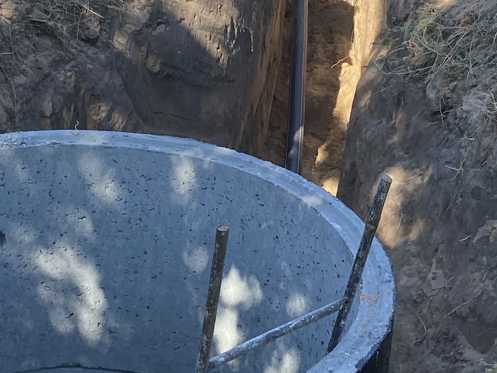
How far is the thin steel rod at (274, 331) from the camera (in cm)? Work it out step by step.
Opposite edges: (208, 364), (340, 303)
True size ≈ 41.8 cm
Apparent size = √((340 - 208)² + (364 - 303)²) = 145 px
Focal length ≈ 1040 px
Distance from the camera = focal length · true size / apparent size = 1040 · 41.8 / 145 = 299.8 cm
